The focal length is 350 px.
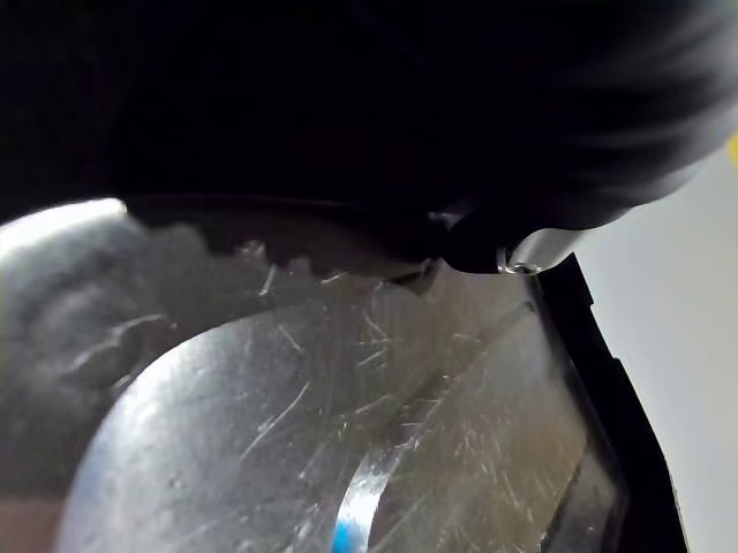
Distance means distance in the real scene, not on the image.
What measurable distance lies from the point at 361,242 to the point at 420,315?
0.098ft

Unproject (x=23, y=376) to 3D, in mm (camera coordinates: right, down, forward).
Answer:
(-72, 18, 71)

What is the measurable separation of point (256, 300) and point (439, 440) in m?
0.07

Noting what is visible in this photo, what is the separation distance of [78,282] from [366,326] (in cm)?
6.8

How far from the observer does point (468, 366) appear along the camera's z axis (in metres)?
0.13

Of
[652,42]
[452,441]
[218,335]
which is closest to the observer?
[652,42]

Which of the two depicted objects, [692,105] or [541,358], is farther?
[541,358]

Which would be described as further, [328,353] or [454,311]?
[454,311]

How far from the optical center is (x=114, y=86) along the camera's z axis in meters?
0.06

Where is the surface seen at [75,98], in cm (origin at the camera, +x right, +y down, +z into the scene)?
(-5.4, -3.4, 6.2)

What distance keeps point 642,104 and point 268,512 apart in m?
0.12

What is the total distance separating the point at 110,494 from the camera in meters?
0.07

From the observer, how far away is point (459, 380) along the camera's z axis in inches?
4.83

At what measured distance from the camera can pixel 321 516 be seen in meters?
0.09

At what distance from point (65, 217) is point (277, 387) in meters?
0.07

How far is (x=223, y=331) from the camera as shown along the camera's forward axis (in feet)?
0.27

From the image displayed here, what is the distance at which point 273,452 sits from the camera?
79 millimetres

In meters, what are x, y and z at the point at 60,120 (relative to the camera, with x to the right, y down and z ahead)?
(-0.065, -0.034, 0.071)

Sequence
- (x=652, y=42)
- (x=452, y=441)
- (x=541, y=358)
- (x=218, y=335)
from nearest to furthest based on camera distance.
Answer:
(x=652, y=42) < (x=218, y=335) < (x=452, y=441) < (x=541, y=358)

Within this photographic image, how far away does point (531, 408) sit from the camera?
15.8cm

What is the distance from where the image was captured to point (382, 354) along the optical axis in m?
0.10

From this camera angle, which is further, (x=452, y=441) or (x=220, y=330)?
(x=452, y=441)

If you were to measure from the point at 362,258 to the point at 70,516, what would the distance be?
0.08 metres
